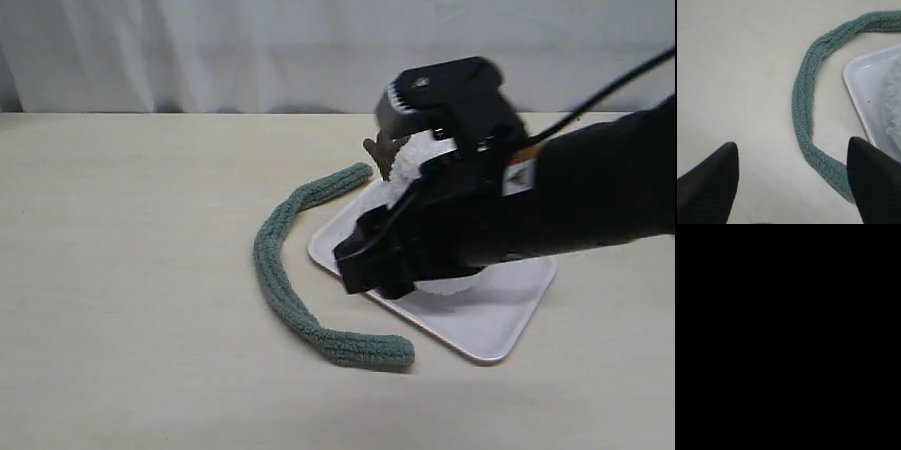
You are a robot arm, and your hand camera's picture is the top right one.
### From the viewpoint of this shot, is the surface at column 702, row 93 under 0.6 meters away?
Yep

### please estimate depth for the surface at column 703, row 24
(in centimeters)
The camera is 44.4 centimeters from the surface at column 703, row 24.

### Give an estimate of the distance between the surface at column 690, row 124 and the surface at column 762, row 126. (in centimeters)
Roughly 11.8 centimeters in a straight line.

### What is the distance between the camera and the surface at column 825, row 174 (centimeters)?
Maybe 30.3 centimeters.

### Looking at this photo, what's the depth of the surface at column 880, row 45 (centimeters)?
Looks like 36.3 centimeters.

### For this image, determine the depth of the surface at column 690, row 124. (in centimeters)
The depth is 36.5 centimeters.

